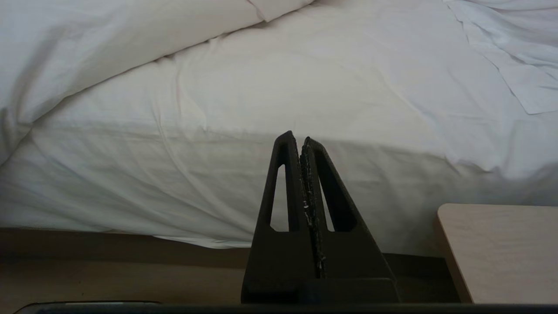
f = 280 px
the wooden tabletop at (x=501, y=249) or the spot at pixel (x=376, y=29) in front: wooden tabletop at (x=501, y=249)
line length the wooden tabletop at (x=501, y=249) to the spot at pixel (x=450, y=211) (inches): 2.2
the spot at pixel (x=450, y=211)-the spot at pixel (x=225, y=230) closer to camera: spot at pixel (x=450, y=211)
the spot at pixel (x=54, y=151) depth value (inches): 15.0
estimated depth of the spot at pixel (x=528, y=260) (inches): 10.8
the spot at pixel (x=520, y=82) z distance from camera (inches): 14.6
